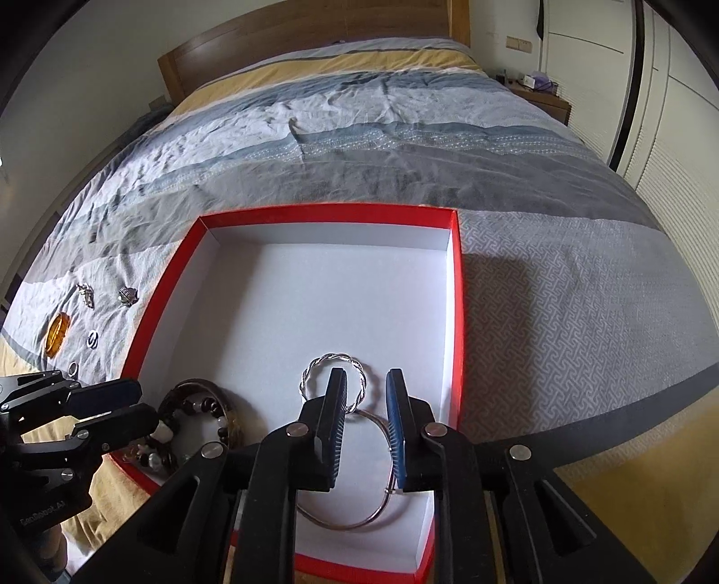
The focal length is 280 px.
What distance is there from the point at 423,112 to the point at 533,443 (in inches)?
19.95

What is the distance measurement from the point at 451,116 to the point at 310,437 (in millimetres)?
512

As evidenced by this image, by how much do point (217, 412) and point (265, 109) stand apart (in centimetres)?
73.3

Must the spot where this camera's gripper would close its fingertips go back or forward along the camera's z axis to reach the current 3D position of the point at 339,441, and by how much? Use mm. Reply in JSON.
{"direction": "back", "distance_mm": 45}

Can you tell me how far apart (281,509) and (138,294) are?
290mm

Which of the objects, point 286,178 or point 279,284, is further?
point 286,178

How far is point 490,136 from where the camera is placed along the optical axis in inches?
12.93

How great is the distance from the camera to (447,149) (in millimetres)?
296

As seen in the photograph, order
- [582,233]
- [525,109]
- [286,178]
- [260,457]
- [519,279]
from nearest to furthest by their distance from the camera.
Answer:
[260,457], [519,279], [582,233], [286,178], [525,109]

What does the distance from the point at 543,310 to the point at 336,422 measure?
0.149m

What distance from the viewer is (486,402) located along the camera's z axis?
0.435 ft

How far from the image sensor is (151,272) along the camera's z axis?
0.237 meters

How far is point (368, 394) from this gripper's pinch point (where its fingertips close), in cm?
2.3

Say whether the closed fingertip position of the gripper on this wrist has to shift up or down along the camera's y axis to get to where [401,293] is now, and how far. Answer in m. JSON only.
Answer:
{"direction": "up", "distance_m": 0.045}

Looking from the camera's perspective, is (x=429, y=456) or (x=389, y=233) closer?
(x=429, y=456)

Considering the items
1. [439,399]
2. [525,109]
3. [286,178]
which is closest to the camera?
[439,399]

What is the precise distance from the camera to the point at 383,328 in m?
0.168

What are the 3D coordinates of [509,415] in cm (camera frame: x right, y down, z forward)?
(7.7, 5.8, 12.6)

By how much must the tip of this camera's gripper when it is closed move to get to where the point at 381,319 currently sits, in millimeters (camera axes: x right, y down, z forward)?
(9, -29, 42)

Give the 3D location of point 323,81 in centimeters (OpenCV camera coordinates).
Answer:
(-14.1, -75.1, 69.2)

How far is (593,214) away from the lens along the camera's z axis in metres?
0.208

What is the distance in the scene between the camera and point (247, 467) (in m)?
0.065

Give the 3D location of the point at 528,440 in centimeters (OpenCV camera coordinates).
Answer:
(8.6, 7.2, 11.6)

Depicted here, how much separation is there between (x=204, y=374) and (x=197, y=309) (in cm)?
5.9

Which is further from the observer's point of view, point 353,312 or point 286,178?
point 286,178

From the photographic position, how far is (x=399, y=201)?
0.752ft

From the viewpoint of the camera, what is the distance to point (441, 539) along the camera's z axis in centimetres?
4.2
